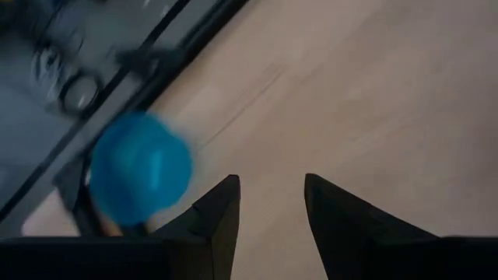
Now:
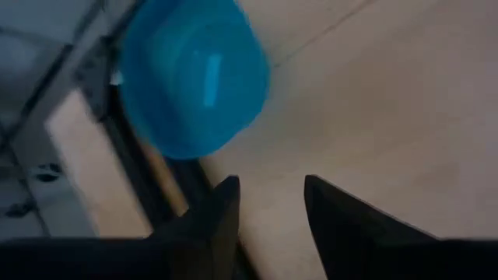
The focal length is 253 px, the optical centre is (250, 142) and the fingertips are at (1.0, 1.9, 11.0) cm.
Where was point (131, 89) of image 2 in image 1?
[98, 182]
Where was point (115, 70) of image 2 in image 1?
[87, 172]
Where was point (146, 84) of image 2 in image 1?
[110, 178]
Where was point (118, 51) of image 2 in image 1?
[91, 159]
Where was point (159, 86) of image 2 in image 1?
[120, 178]
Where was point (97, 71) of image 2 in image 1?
[73, 175]
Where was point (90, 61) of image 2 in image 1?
[68, 169]
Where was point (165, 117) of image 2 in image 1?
[123, 200]
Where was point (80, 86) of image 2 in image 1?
[58, 188]
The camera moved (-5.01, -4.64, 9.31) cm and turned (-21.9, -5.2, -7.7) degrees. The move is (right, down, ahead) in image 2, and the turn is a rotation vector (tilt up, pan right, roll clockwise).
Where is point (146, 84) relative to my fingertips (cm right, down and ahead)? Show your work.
Same point in image 1: (110, 178)
Lens distortion: small, but there's too little parallax to triangulate reliably
Estimated depth ≈ 22.5 cm
Right of the camera = (x - centre x) × depth / focal length = (146 - 250) × 22.5 / 253 = -9.2 cm
Down from the camera = (y - centre y) × depth / focal length = (84 - 142) × 22.5 / 253 = -5.2 cm
From the fingertips = (right, down, depth) - fingertips = (-9.2, -5.2, 22.5) - (1.0, 1.9, 11.0) = (-10.2, -7.1, 11.5) cm
If I closed now, would that point be between the fingertips? no
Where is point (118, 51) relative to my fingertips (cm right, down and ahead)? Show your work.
Same point in image 1: (91, 159)
Lens distortion: small, but there's too little parallax to triangulate reliably
Estimated depth ≈ 23.0 cm
Right of the camera ≈ -12.2 cm
Down from the camera ≈ -8.3 cm
From the fingertips = (right, down, depth) - fingertips = (-12.2, -8.3, 23.0) - (1.0, 1.9, 11.0) = (-13.2, -10.2, 12.0) cm
If I closed now, would that point be between the fingertips? no
